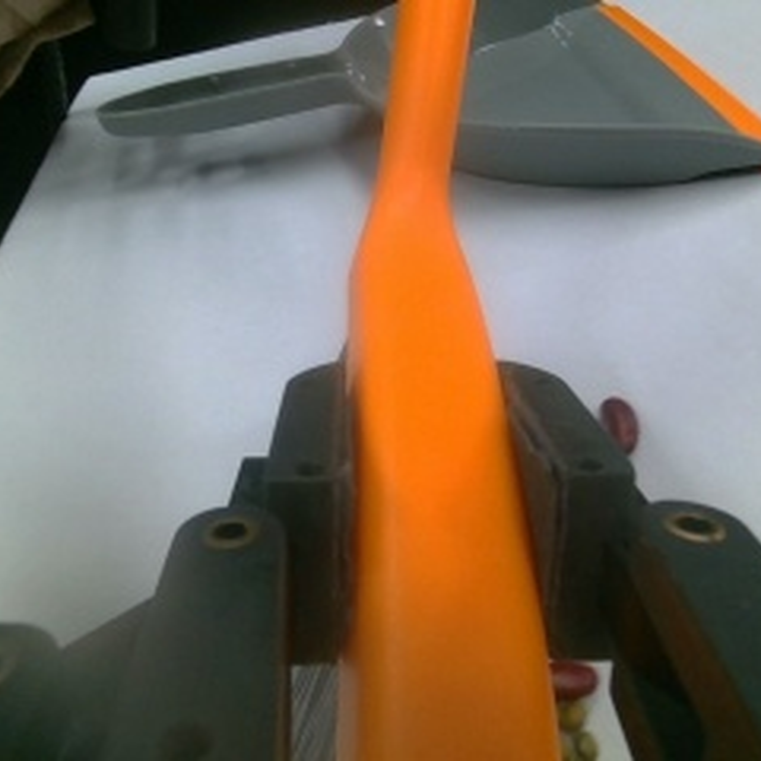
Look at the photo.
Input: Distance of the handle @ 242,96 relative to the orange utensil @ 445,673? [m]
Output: 0.259 m
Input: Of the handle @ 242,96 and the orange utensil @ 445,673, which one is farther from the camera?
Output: the handle
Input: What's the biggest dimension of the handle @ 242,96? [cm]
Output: 10.2 cm
